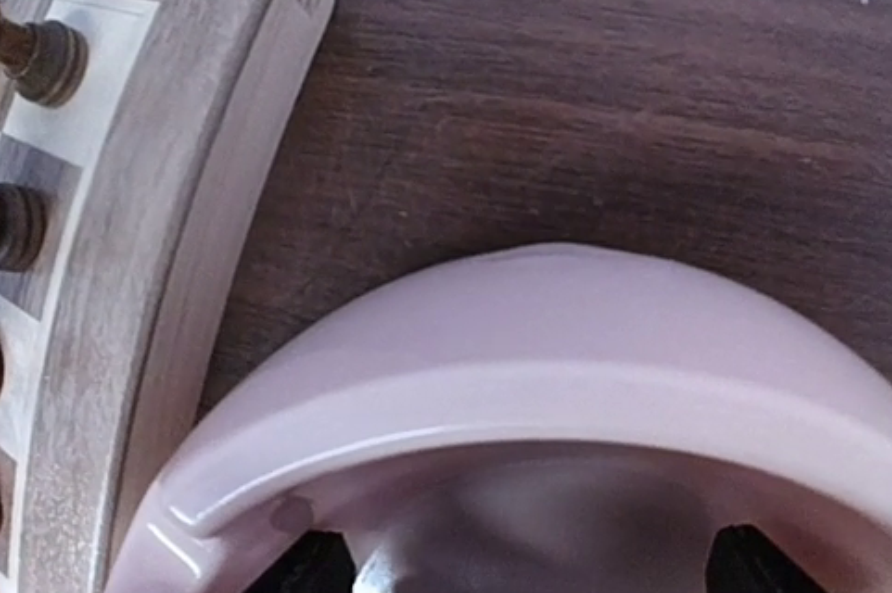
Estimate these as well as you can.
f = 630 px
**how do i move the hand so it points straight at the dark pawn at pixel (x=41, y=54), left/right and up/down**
Roughly 0.09 meters left and 0.08 meters up.

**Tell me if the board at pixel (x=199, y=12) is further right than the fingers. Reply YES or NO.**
NO

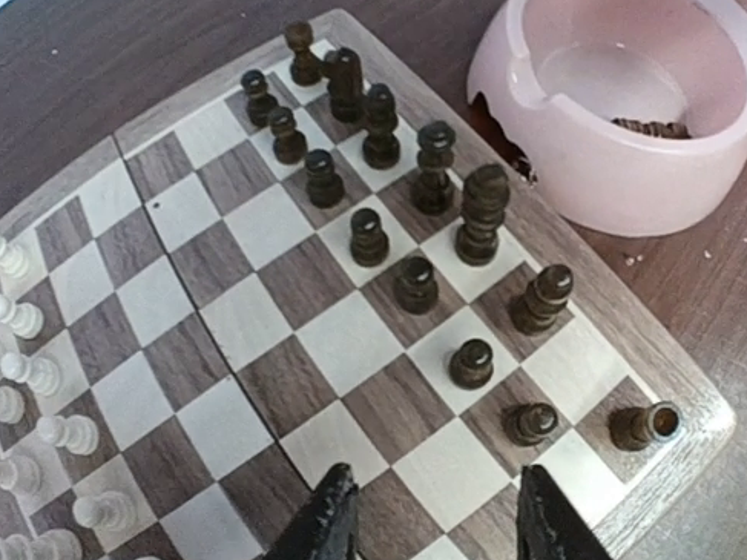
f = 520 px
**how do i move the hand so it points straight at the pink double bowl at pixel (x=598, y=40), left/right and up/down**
Roughly 0.10 meters right and 0.07 meters up.

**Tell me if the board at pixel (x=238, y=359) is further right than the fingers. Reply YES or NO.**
NO

